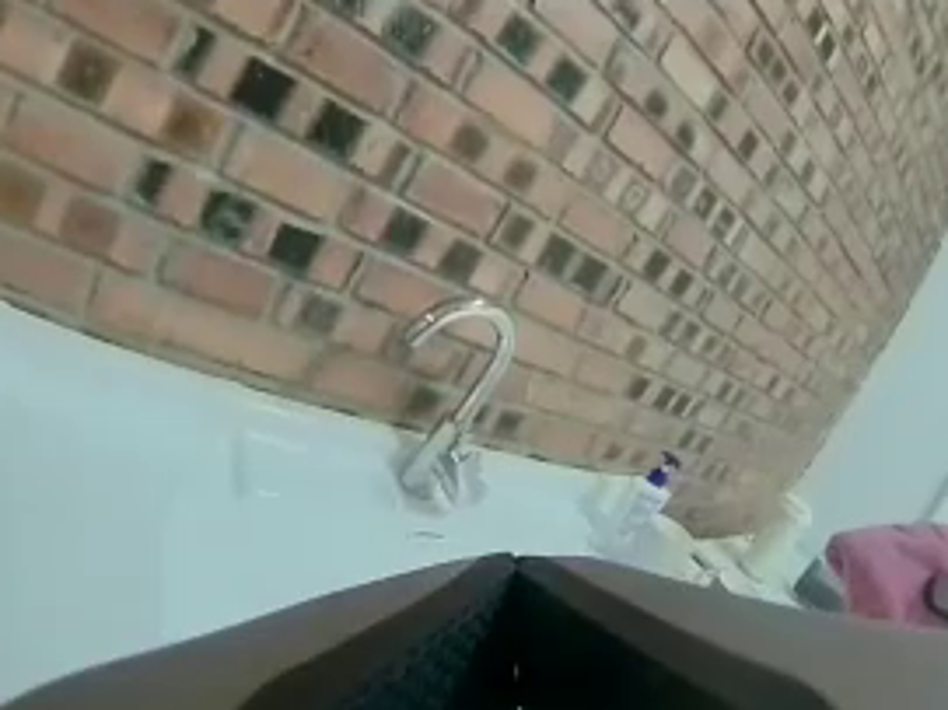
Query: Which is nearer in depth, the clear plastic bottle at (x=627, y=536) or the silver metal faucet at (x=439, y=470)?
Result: silver metal faucet
